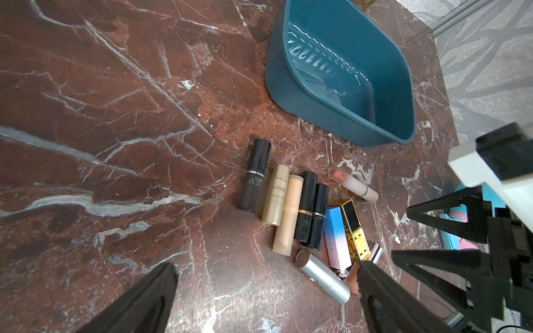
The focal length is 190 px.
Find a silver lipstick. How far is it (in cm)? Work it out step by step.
Location: (320, 273)
Edges: (297, 254), (349, 299)
Size in the image = √((349 - 297)² + (299 - 254)²) = 69 px
Real size ≈ 8.0 cm
Depth = focal length × real size / size in the image = 190 × 8.0 / 69 = 22.0 cm
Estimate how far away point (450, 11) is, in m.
0.60
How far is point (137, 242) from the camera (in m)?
0.15
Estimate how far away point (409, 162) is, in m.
0.39
